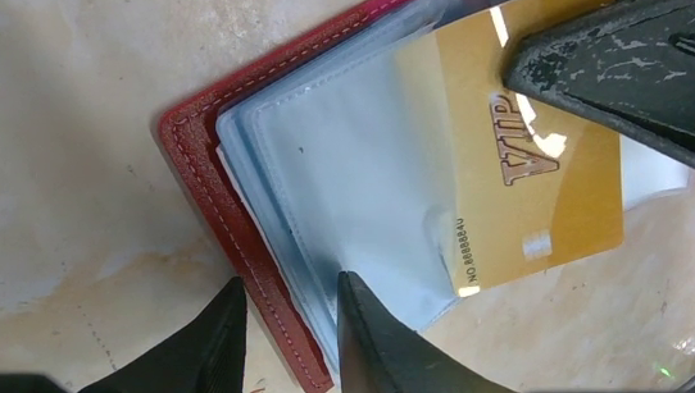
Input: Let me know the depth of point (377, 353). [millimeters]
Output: 90 mm
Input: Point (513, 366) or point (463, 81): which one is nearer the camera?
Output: Point (463, 81)
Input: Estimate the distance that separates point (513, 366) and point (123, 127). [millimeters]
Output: 190 mm
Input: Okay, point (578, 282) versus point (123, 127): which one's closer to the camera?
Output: Point (123, 127)
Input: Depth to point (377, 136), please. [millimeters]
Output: 142 mm
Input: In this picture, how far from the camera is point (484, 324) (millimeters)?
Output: 215 mm
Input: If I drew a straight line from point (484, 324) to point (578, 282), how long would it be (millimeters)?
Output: 52 mm
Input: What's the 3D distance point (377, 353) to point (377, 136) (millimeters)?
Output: 66 mm
